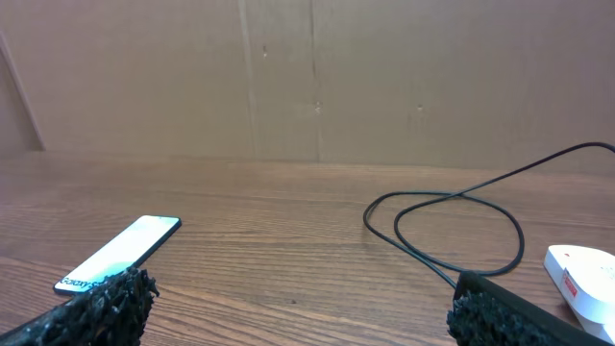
Q: State the distance between the gripper fingertips and the phone. (in millimetres) Return JSON.
A: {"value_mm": 407}
Q: How far must I push the gripper forward so the fingertips line up with the white adapter (millimetres)? Return JSON.
A: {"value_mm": 179}
Q: Determine the left-right offset of the white adapter from the fingertips. (in millimetres) Return JSON. Use signs: + is right.
A: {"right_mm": 269}
